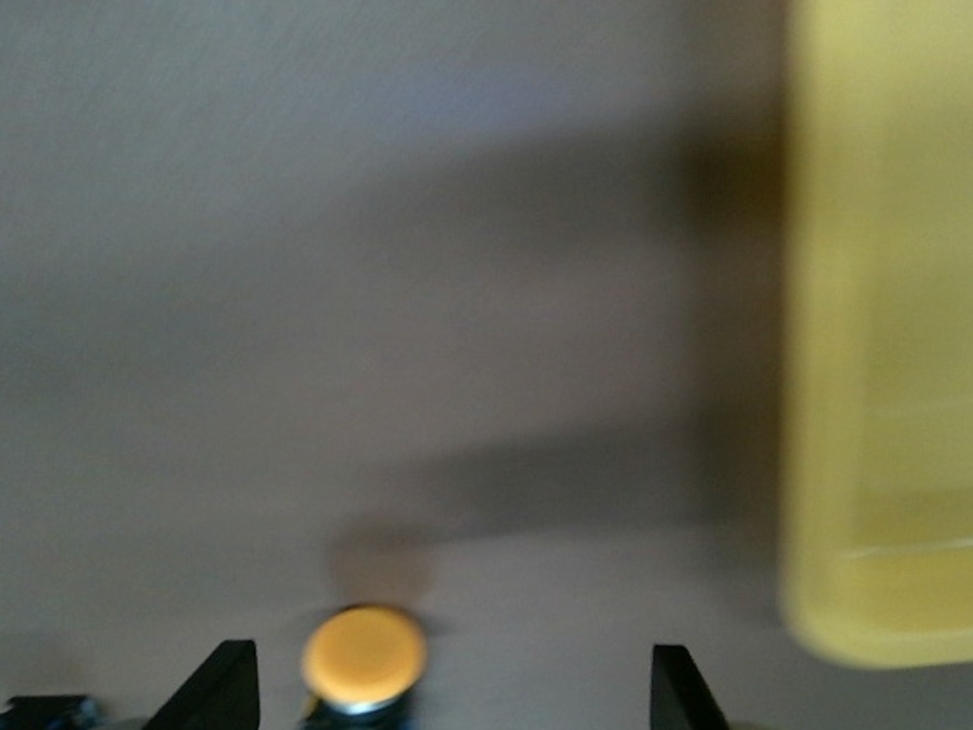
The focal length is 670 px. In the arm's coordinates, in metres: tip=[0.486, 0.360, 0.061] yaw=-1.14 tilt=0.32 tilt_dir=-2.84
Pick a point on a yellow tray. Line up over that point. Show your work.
Yellow tray: at (920, 483)
Going straight down, the gripper lands at: (481, 515)
Error right in the picture ≈ 0.142 m
Error up in the picture ≈ 0.014 m
Picture right, in the arm's axes = (cos(yaw), sin(yaw)) = (cos(-1.14), sin(-1.14)) = (0.418, -0.909)
Picture up, in the arm's axes = (-sin(yaw), cos(yaw)) = (0.909, 0.418)
Move = error right × picture right + error up × picture up = 0.142 × (0.418, -0.909) + 0.014 × (0.909, 0.418) = (0.072, -0.123) m
New position = tip + move = (0.486, 0.360) + (0.072, -0.123) = (0.558, 0.237) m
Distance to move = √(0.072² + (-0.123)²) = 0.143 m
Lined up before the move (within 0.02 m)? 0.143 ≥ 0.02, so no
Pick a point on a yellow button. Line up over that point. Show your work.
Yellow button: at (367, 656)
Going straight down, the gripper lands at: (481, 515)
Error right in the picture ≈ -0.038 m
Error up in the picture ≈ -0.045 m
Picture right, in the arm's axes = (cos(yaw), sin(yaw)) = (cos(-1.14), sin(-1.14)) = (0.418, -0.909)
Picture up, in the arm's axes = (-sin(yaw), cos(yaw)) = (0.909, 0.418)
Move = error right × picture right + error up × picture up = -0.038 × (0.418, -0.909) + (-0.045) × (0.909, 0.418) = (-0.057, 0.016) m
New position = tip + move = (0.486, 0.360) + (-0.057, 0.016) = (0.429, 0.376) m
Distance to move = √((-0.057)² + 0.016²) = 0.059 m
Lined up before the move (within 0.02 m)? 0.059 ≥ 0.02, so no
